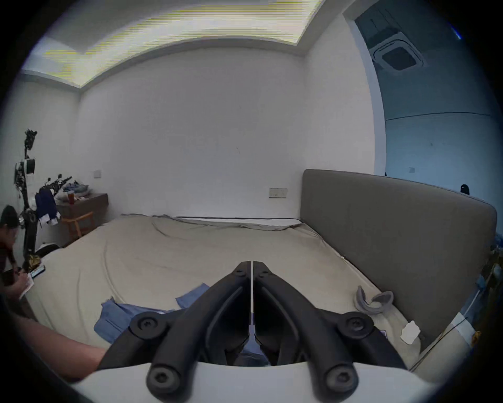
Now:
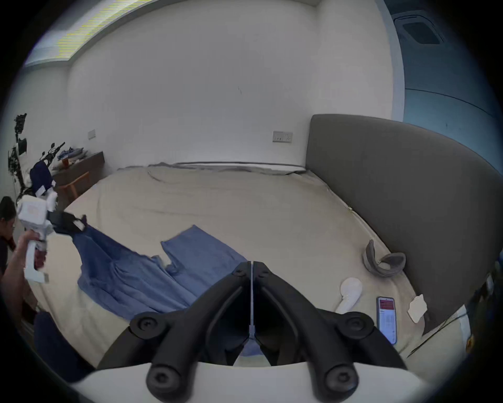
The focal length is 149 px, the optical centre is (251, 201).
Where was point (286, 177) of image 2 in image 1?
[283, 232]
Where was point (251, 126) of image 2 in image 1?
[249, 184]
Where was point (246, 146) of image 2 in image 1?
[244, 202]
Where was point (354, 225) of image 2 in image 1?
[345, 273]
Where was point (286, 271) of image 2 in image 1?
hidden
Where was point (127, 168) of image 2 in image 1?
[131, 215]
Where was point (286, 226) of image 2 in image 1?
hidden
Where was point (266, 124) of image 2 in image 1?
[262, 182]
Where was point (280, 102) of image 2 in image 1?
[274, 161]
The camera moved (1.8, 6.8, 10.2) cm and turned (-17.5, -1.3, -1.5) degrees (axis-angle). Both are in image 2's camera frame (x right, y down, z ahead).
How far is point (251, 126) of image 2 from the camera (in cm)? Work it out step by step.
Same point in image 1: (249, 184)
Lens distortion: too large to triangulate
Depth by eye: about 112.8 cm
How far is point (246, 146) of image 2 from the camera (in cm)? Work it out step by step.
Same point in image 1: (244, 202)
Lens distortion: small
Without the rotation = (244, 202) rotated by (17.5, 1.3, 1.5) degrees = (248, 155)
Parallax in y = 155 - 146 = 9 px, too small to triangulate
Depth by eye: about 121.7 cm
